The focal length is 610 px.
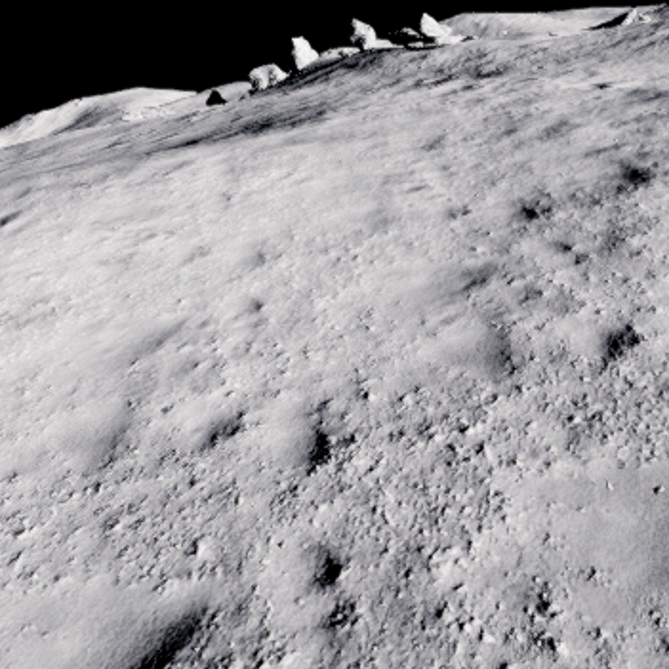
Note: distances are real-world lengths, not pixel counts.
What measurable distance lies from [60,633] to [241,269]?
18.9ft

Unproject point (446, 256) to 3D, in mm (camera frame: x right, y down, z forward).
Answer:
(1476, -1026, 8763)

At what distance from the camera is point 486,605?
411 centimetres

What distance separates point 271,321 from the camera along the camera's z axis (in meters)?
7.64

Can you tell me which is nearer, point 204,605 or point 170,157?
point 204,605

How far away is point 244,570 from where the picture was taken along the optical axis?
449 cm

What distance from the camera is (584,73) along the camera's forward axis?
79.1ft

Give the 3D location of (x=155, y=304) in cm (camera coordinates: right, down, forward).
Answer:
(-249, -40, 820)

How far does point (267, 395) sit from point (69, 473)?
7.11 ft

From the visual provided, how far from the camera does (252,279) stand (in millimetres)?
8606

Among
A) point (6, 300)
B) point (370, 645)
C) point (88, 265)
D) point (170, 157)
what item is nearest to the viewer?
point (370, 645)

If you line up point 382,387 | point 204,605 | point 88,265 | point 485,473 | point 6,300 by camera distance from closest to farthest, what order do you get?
point 204,605 < point 485,473 < point 382,387 < point 6,300 < point 88,265

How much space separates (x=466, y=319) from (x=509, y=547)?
3.27 m

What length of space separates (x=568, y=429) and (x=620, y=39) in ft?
101

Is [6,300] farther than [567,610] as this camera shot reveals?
Yes

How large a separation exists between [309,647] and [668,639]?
217 cm

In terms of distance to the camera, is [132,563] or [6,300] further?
[6,300]

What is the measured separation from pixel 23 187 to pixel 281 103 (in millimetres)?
17715

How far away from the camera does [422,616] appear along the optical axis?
406 cm

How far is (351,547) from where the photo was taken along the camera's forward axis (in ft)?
15.1

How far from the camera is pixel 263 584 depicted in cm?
438

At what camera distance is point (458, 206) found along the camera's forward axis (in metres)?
10.4

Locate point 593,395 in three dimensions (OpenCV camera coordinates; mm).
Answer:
(2314, 588, 5886)
